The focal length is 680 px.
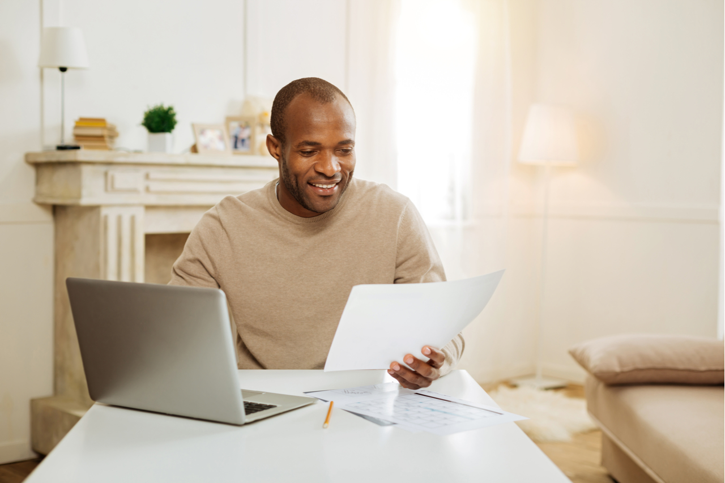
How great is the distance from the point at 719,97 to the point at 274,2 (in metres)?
2.22

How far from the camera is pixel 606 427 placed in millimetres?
2260

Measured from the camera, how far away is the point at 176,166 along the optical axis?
2.67 meters

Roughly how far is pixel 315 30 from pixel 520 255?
5.90ft

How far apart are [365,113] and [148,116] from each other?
1211 mm

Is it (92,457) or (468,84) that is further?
(468,84)

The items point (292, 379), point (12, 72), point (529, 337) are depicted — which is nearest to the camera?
point (292, 379)

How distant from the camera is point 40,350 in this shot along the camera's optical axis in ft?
8.90

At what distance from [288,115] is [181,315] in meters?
0.68

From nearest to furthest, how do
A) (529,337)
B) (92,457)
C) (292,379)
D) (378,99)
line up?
(92,457), (292,379), (378,99), (529,337)

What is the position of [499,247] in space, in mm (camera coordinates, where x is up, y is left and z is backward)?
(-36, -801, -3941)

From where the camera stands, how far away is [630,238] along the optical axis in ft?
12.0

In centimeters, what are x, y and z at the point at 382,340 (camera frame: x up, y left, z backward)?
(-14, -3, -98)

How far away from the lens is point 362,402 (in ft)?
3.39

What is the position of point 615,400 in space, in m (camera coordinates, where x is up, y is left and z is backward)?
(-0.51, -0.81, -2.16)

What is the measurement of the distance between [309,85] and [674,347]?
1.50 metres

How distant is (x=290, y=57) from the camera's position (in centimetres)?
338

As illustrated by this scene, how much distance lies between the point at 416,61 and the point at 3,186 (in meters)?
2.11

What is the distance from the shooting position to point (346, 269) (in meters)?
1.49

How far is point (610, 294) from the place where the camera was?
148 inches

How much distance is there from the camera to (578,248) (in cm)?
393

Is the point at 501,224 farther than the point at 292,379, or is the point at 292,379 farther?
the point at 501,224

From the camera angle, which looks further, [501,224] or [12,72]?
[501,224]
